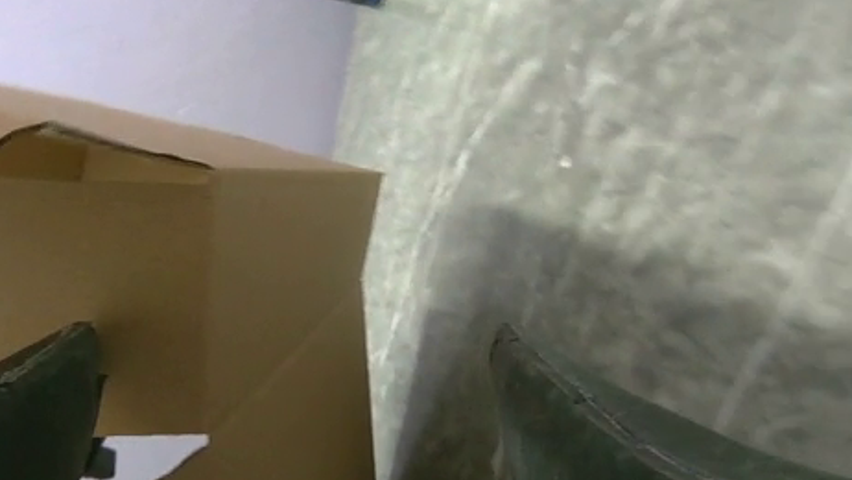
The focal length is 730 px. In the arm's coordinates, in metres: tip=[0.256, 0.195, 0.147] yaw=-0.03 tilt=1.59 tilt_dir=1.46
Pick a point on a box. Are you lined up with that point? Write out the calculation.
Box: at (192, 322)
Going straight down, the gripper lands at: (850, 437)
Offset right in the image ≈ -0.018 m
Offset up in the image ≈ 0.015 m
Image right, in the arm's axes = (cos(yaw), sin(yaw)) = (cos(-0.03), sin(-0.03)) = (1.000, -0.030)
Image up, in the arm's axes = (-sin(yaw), cos(yaw)) = (0.030, 1.000)
Move = offset right × image right + offset up × image up = -0.018 × (1.000, -0.030) + 0.015 × (0.030, 1.000) = (-0.018, 0.016) m
Goal = tip + move = (0.256, 0.195) + (-0.018, 0.016) = (0.238, 0.211) m
Distance to move = √((-0.018)² + 0.016²) = 0.024 m
Lined up (within 0.02 m)? 0.024 ≥ 0.02, so no
